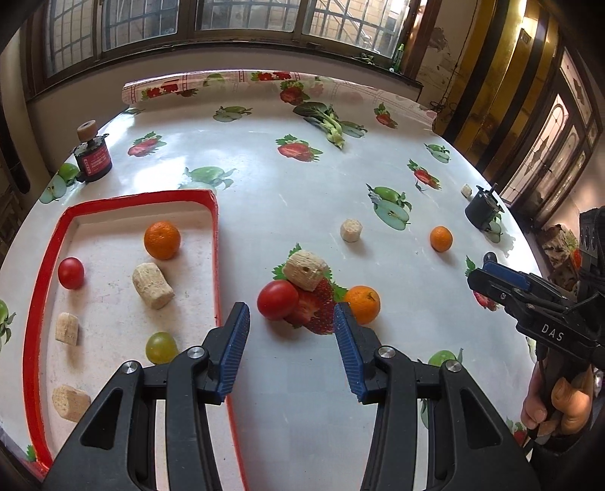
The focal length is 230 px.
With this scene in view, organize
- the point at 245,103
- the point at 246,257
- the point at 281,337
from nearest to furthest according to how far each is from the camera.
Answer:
1. the point at 281,337
2. the point at 246,257
3. the point at 245,103

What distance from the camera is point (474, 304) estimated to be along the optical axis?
236 millimetres

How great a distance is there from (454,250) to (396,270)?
132 mm

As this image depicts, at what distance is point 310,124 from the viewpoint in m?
0.442

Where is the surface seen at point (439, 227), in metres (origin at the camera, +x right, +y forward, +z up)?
(0.204, 0.272, 0.028)

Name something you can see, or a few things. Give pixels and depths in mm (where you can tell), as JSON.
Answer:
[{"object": "orange", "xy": [363, 304], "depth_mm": 186}, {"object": "red tomato", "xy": [277, 305], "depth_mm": 180}, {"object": "red-rimmed tray", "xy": [212, 242]}, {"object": "beige block", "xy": [305, 270], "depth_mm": 193}, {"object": "small tomato", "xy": [71, 273]}, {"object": "red-labelled cylinder", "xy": [95, 159]}]

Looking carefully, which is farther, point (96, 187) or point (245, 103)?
point (245, 103)

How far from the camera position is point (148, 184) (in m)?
0.268

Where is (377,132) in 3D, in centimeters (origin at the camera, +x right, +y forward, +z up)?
(21.2, 49.1, 28.2)

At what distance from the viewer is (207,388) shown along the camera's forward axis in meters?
0.063

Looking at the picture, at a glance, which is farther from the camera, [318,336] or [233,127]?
[233,127]

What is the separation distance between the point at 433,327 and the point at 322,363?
13.5 centimetres

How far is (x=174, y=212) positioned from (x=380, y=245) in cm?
24.3

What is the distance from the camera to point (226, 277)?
21.0 cm

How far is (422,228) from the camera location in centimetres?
30.2

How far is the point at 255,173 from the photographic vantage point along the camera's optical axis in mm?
307

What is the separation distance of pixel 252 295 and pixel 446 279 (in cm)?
24.2

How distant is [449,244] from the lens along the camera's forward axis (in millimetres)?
265
